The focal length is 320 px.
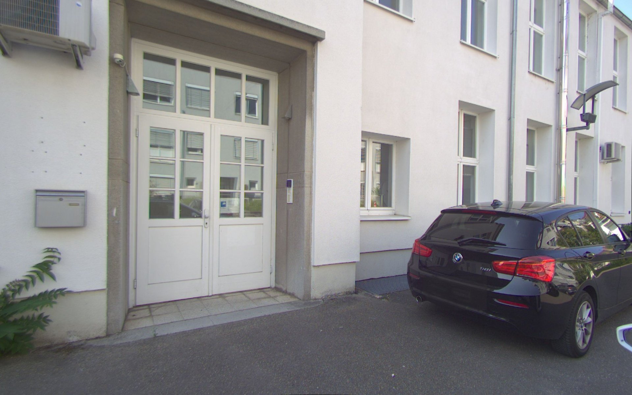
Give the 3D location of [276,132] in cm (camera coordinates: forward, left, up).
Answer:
(500, 65, 101)

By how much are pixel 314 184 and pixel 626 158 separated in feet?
46.8

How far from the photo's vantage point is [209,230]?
177 inches

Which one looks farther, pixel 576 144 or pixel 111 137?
pixel 576 144

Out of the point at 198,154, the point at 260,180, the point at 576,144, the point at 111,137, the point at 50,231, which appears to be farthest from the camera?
the point at 576,144

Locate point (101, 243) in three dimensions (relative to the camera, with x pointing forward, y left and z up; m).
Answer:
(3.22, 2.15, -0.41)

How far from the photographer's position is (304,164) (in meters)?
4.45

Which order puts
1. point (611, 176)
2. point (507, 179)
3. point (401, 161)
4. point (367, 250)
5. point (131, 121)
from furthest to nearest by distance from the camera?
point (611, 176) → point (507, 179) → point (401, 161) → point (367, 250) → point (131, 121)

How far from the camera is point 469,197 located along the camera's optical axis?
26.7 ft

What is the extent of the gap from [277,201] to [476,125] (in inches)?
224

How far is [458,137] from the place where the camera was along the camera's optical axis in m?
7.60

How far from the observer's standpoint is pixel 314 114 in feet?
14.6

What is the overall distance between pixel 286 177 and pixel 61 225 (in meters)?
2.63

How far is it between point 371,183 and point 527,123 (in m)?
5.98

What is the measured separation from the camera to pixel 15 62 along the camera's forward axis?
2814mm

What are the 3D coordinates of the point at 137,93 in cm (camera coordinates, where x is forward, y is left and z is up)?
(407, 228, 128)

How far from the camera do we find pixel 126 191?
3.99 metres

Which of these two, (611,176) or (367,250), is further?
(611,176)

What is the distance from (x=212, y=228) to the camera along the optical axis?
4.52 m

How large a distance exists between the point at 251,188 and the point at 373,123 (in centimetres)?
242

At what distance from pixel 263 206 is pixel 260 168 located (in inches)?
22.0

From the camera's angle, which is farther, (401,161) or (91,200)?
(401,161)

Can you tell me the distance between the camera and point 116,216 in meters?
3.46
